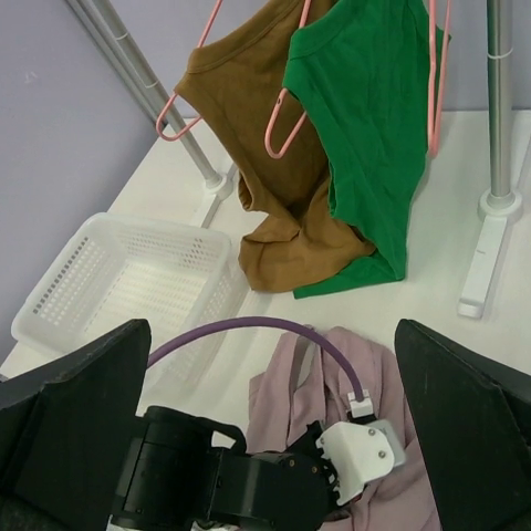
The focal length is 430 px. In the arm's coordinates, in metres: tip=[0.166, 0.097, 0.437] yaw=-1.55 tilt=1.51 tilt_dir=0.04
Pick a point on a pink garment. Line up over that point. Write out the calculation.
Pink garment: at (398, 502)
Going straight down, the gripper lands at: (411, 498)
Error right in the picture ≈ -0.014 m
Error up in the picture ≈ -0.003 m
Picture right, in the arm's axes = (cos(yaw), sin(yaw)) = (cos(-1.55), sin(-1.55)) = (0.021, -1.000)
Picture up, in the arm's axes = (-sin(yaw), cos(yaw)) = (1.000, 0.021)
Move = error right × picture right + error up × picture up = -0.014 × (0.021, -1.000) + (-0.003) × (1.000, 0.021) = (-0.003, 0.014) m
New position = tip + move = (0.166, 0.097) + (-0.003, 0.014) = (0.163, 0.111) m
Length of the move = √((-0.003)² + 0.014²) = 0.014 m
Lined up before moving (within 0.02 m)? 0.014 < 0.02, so yes
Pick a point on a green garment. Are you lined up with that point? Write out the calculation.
Green garment: at (356, 72)
Going straight down, the gripper lands at: (411, 498)
Error right in the picture ≈ 0.044 m (as if seen from straight overhead; perspective puts the point's pixel left of the landing spot)
Error up in the picture ≈ 0.372 m
Picture right, in the arm's axes = (cos(yaw), sin(yaw)) = (cos(-1.55), sin(-1.55)) = (0.021, -1.000)
Picture up, in the arm's axes = (-sin(yaw), cos(yaw)) = (1.000, 0.021)
Move = error right × picture right + error up × picture up = 0.044 × (0.021, -1.000) + 0.372 × (1.000, 0.021) = (0.373, -0.036) m
New position = tip + move = (0.166, 0.097) + (0.373, -0.036) = (0.539, 0.061) m
Length of the move = √(0.373² + (-0.036)²) = 0.375 m
Lined up (within 0.02 m)? 0.375 ≥ 0.02, so no
